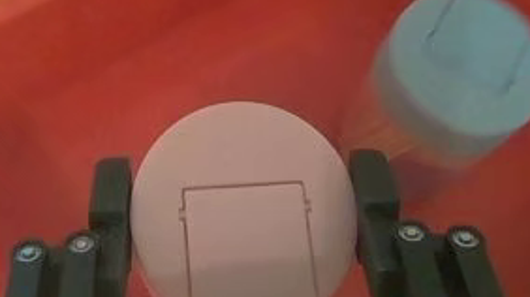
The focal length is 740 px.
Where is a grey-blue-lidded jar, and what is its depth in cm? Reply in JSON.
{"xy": [461, 68], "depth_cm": 21.8}
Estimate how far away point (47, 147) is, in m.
0.280
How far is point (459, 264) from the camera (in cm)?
14.6
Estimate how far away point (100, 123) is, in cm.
28.6
